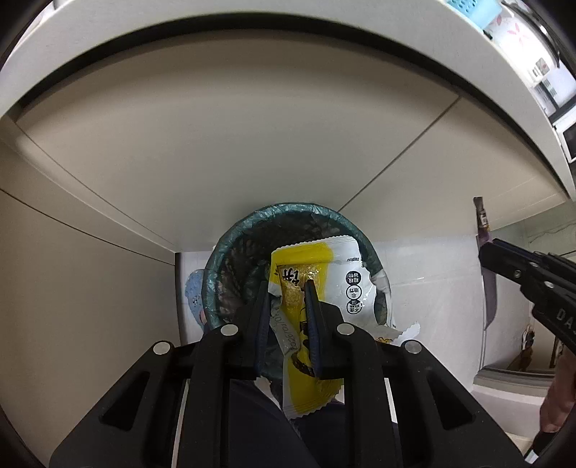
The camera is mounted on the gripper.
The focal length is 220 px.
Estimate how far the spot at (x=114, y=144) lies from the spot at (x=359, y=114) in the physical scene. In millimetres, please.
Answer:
Close to 216 millimeters.
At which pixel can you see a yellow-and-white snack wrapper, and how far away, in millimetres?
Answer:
(x=317, y=274), 130 millimeters
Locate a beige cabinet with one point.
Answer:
(x=216, y=144)
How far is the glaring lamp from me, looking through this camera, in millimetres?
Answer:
I don't see the glaring lamp anywhere in the frame.
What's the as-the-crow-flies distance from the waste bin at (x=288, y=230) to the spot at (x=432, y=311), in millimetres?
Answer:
About 934 millimeters.
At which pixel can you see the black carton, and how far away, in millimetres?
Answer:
I can't see the black carton here.
